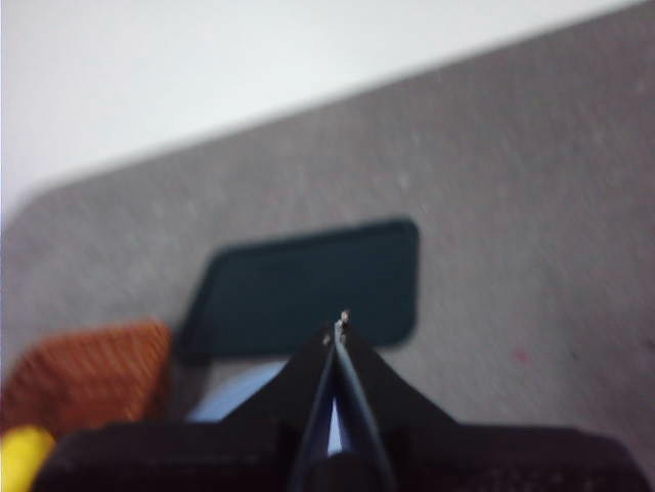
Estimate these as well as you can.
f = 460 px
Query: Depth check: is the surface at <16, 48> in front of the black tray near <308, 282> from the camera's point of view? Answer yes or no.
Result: no
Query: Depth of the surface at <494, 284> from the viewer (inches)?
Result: 16.5 in
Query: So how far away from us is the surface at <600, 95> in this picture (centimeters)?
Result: 52.9 cm
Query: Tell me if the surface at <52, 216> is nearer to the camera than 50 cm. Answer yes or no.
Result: no
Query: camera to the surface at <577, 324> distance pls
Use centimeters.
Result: 36.9 cm
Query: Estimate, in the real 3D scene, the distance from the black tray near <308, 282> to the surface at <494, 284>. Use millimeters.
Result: 189 mm
